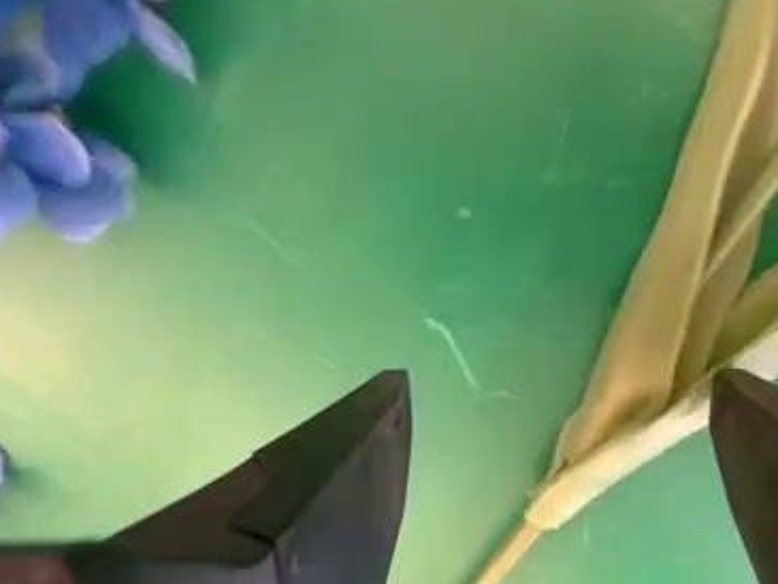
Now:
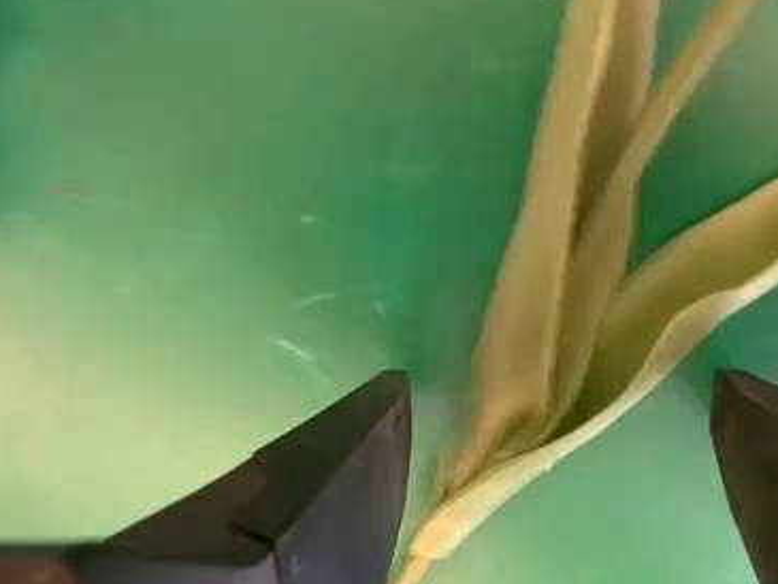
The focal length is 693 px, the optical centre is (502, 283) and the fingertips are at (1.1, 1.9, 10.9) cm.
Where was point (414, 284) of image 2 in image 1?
[552, 279]
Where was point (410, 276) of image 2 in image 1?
[549, 271]
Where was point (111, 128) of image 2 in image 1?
[310, 126]
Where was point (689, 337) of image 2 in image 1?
out of view
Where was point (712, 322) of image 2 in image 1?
out of view
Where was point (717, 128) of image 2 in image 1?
out of view
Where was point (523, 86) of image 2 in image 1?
[671, 114]
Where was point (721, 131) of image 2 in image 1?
out of view
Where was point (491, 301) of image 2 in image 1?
[623, 297]
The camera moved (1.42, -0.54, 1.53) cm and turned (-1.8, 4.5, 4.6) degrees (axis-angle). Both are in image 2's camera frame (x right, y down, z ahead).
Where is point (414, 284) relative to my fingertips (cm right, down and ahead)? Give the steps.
Match in image 1: (552, 279)
Lens distortion: small
Without the rotation = (552, 279) rotated by (1.8, -4.5, -4.6) degrees = (496, 255)
Parallax in x = 496 - 414 = 82 px
Pixels from centre = 496 - 502 = -6 px
Depth = (focal length * move right - pixels from centre * move ahead) / parallax = (693 * 1.42 - (-6) * 1.53) / 82 = (984.06 - (-9.18)) / 82 = 993.24 / 82 = 12.1 cm
Right of the camera = (x - centre x) * depth / focal length = (414 - 502) * 12.1 / 693 = -1.5 cm
Down from the camera = (y - centre y) * depth / focal length = (284 - 283) * 12.1 / 693 = 0.0 cm
From the fingertips = (right, down, depth) - fingertips = (-1.5, 0.0, 12.1) - (1.1, 1.9, 10.9) = (-2.6, -1.9, 1.2) cm
Between the fingers? no
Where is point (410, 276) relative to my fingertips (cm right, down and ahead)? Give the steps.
Match in image 1: (549, 271)
Lens distortion: small
Without the rotation = (549, 271) rotated by (1.8, -4.5, -4.6) degrees = (493, 248)
Parallax in x = 493 - 410 = 83 px
Pixels from centre = 493 - 502 = -9 px
Depth = (focal length * move right - pixels from centre * move ahead) / parallax = (693 * 1.42 - (-9) * 1.53) / 83 = (984.06 - (-13.77)) / 83 = 997.83 / 83 = 12.0 cm
Right of the camera = (x - centre x) * depth / focal length = (410 - 502) * 12.0 / 693 = -1.6 cm
Down from the camera = (y - centre y) * depth / focal length = (276 - 283) * 12.0 / 693 = -0.1 cm
From the fingertips = (right, down, depth) - fingertips = (-1.6, -0.1, 12.0) - (1.1, 1.9, 10.9) = (-2.7, -2.0, 1.1) cm
Between the fingers? no
